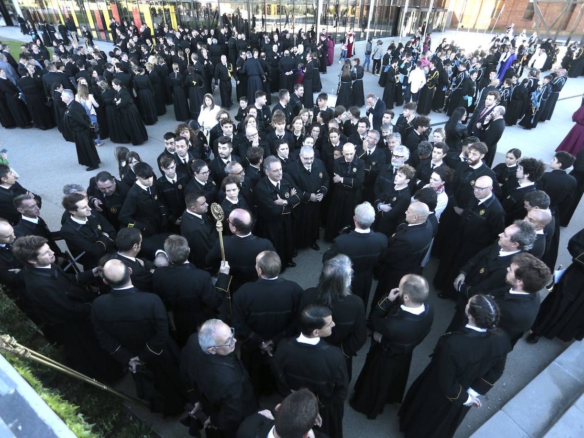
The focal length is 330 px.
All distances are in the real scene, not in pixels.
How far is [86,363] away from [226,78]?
10.3m

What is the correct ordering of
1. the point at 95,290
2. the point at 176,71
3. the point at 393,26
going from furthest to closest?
1. the point at 393,26
2. the point at 176,71
3. the point at 95,290

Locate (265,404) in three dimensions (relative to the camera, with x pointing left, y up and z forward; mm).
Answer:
(277, -1974, 3567)

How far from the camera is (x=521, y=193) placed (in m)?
4.48

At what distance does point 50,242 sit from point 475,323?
470 cm

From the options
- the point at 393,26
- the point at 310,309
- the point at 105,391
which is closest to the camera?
the point at 310,309

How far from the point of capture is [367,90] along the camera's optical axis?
1473cm

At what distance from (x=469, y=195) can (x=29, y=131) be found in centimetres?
1222

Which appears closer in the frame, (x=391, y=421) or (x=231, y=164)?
(x=391, y=421)

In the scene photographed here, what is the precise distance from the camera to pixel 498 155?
30.0 feet

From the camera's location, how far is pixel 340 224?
569cm

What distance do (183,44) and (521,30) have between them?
103 feet

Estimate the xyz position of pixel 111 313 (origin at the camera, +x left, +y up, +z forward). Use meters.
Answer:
(1.48, -0.78, 2.77)

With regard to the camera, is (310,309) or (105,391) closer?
(310,309)

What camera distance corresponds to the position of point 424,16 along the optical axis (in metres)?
28.8

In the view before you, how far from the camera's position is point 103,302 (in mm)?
2792

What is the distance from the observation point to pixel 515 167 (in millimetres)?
4833

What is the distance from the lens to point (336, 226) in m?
5.74

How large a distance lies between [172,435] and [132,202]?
2705 millimetres

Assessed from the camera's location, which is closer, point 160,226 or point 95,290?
point 95,290

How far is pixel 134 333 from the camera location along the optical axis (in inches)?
114

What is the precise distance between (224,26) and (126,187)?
18696 millimetres

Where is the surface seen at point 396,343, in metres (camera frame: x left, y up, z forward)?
(-0.86, -1.03, 2.74)
